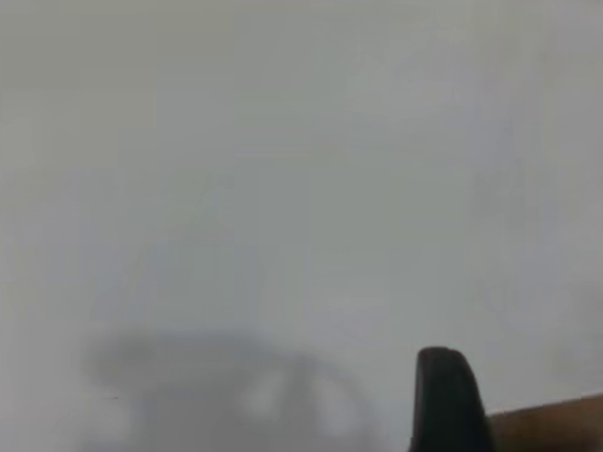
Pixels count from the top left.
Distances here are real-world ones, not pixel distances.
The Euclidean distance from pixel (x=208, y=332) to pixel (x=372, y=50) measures 0.211 meters.
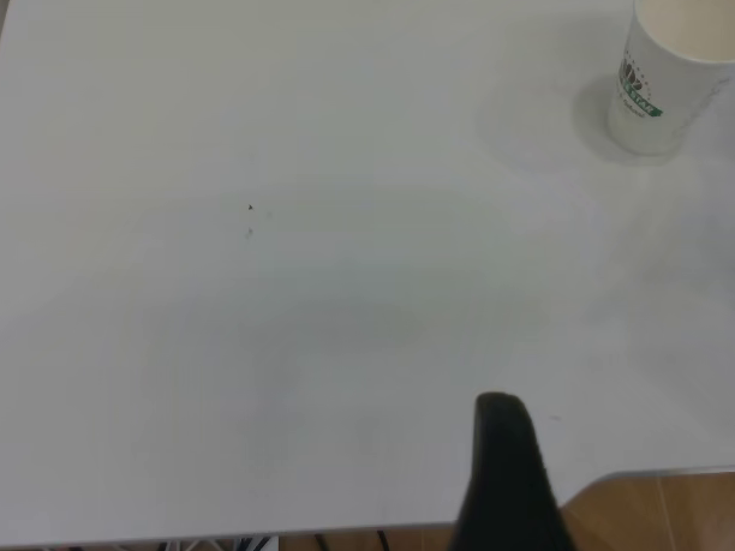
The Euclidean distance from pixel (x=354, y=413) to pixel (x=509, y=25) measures 0.365 meters.
